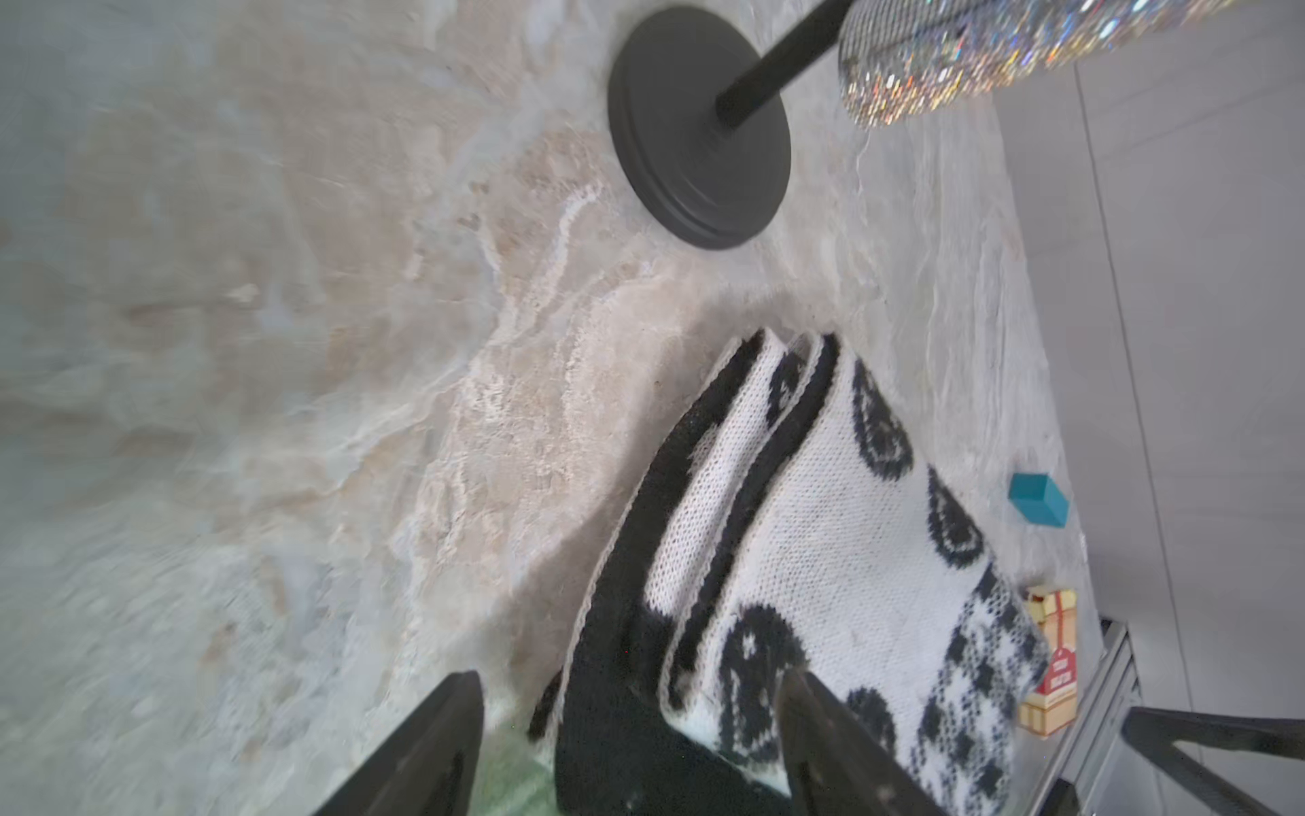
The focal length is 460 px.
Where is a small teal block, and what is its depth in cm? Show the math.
Location: (1038, 498)
Opposite edges: (1035, 523), (1043, 474)
Size in the image = sqrt((1043 - 1035)^2 + (523 - 474)^2) = 50 px
Physical size ≈ 4.5 cm
Distance from the camera = focal length * physical size / size in the image = 460 * 4.5 / 50 = 41.4 cm
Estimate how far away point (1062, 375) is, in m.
0.488
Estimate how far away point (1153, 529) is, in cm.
48.1
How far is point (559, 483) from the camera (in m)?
0.198
